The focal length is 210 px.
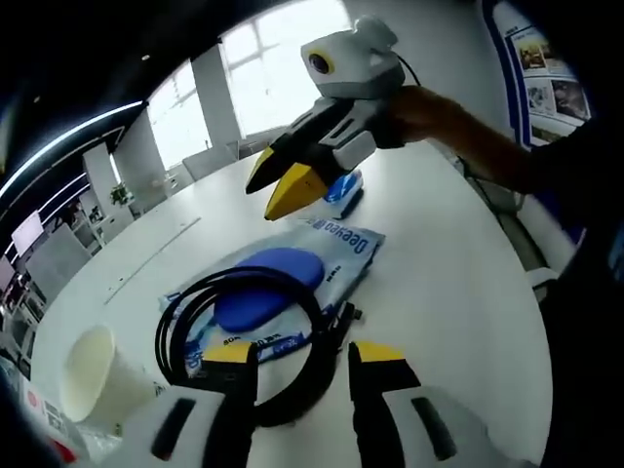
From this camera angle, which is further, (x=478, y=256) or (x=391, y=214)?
(x=391, y=214)

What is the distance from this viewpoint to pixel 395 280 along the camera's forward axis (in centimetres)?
17.8

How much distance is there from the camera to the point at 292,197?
14.6cm

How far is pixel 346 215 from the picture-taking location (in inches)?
11.62

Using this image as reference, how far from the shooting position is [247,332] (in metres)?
0.15

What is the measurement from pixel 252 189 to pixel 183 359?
16.9 cm

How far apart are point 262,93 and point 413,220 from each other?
269.1 cm

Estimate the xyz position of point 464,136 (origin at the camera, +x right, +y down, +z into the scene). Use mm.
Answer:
(164, -118, 148)

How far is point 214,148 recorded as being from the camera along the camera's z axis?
4.791ft

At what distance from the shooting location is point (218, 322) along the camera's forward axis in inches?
6.14

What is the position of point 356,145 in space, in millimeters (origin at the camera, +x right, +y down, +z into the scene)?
(33, -73, 132)

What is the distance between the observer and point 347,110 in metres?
0.16

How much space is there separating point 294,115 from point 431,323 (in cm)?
257.7

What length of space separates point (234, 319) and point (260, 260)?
0.07 metres

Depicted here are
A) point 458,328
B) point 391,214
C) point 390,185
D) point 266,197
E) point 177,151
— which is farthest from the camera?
point 177,151

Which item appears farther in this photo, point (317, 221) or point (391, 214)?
point (391, 214)

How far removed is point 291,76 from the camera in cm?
178.2

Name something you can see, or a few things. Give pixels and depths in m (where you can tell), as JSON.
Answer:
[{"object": "white paper cup", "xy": [97, 374]}, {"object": "blue-and-white plastic packet", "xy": [336, 255], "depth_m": 0.199}, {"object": "coiled black cable", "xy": [245, 331]}]
